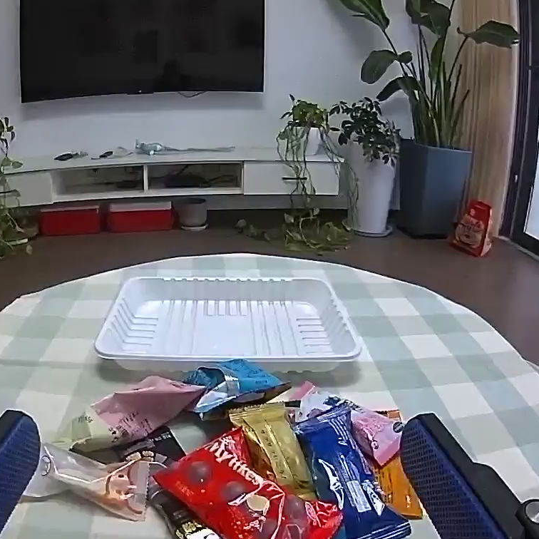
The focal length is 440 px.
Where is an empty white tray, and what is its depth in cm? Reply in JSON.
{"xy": [226, 323], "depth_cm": 55.0}
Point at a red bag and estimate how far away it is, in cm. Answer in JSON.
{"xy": [254, 505], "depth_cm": 25.6}
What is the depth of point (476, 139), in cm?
226.0
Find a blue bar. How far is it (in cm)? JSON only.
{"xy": [351, 480], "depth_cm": 28.3}
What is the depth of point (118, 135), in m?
2.325
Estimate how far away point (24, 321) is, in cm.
54.4
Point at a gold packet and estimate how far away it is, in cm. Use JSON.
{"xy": [279, 455], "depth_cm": 31.6}
